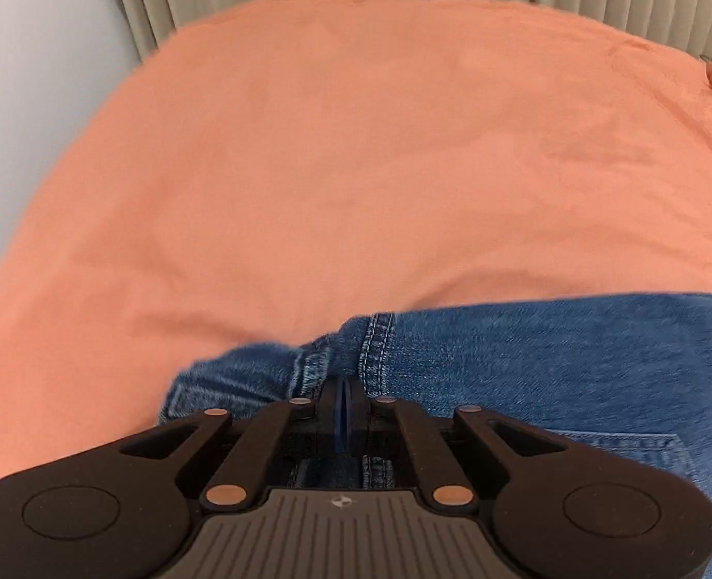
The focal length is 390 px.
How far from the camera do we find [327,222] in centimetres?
21.9

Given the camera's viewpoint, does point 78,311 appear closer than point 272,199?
Yes

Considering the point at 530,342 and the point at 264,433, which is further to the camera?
the point at 530,342

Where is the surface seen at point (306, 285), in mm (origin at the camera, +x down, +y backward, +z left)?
(-2, -193, 24)

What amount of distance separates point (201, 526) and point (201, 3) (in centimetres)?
134.2

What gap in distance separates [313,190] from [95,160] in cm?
21.1

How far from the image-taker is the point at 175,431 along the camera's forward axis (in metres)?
0.082

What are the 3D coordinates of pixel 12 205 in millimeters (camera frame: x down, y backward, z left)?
(-196, -608, 763)

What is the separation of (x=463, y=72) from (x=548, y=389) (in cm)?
32.9

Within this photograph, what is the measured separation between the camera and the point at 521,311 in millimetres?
170

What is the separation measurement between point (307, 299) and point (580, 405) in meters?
0.135

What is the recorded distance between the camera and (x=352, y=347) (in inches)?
6.20

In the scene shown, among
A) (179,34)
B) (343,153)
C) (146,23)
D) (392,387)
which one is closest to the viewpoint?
(392,387)

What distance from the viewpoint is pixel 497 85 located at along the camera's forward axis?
332 mm

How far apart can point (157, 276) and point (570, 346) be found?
0.213m

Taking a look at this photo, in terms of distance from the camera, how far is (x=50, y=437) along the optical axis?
138 mm

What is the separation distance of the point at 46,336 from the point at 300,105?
10.14 inches

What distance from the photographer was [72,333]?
17.3 centimetres

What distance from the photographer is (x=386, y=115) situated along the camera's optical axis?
28.9cm

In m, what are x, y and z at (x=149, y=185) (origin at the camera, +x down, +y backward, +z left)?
(-0.075, -0.243, 0.145)

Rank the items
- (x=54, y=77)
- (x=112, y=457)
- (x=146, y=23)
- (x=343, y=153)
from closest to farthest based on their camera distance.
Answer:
(x=112, y=457), (x=343, y=153), (x=54, y=77), (x=146, y=23)

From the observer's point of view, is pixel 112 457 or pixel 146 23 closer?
pixel 112 457

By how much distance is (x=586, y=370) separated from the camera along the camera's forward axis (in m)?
0.152
